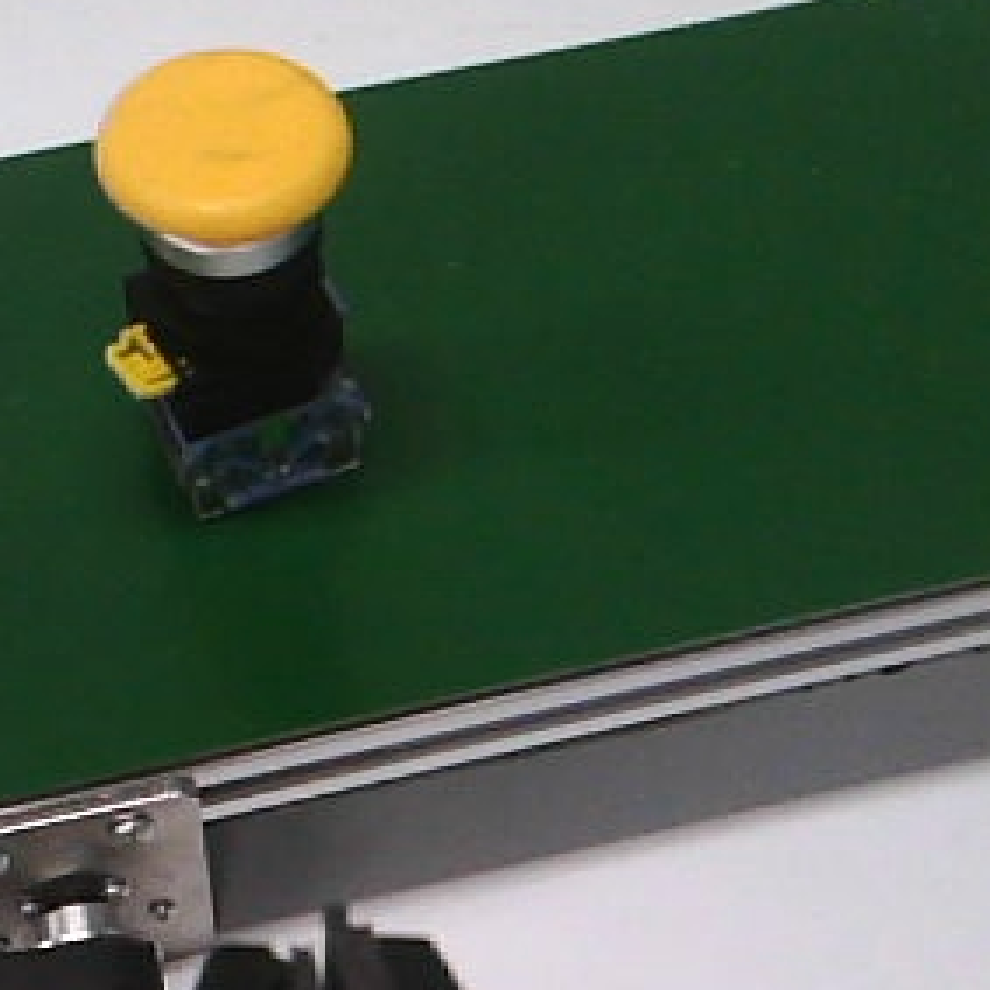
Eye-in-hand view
What's the minimum gripper opening that fits around the yellow button located at (x=225, y=145)?
A) 13.2 centimetres
B) 7.1 centimetres
C) 3.8 centimetres
D) 24.5 centimetres
C)
What depth would a depth sensor at the camera report for the yellow button located at (x=225, y=145)?
A) 10.0 centimetres
B) 25.6 centimetres
C) 16.0 centimetres
B)
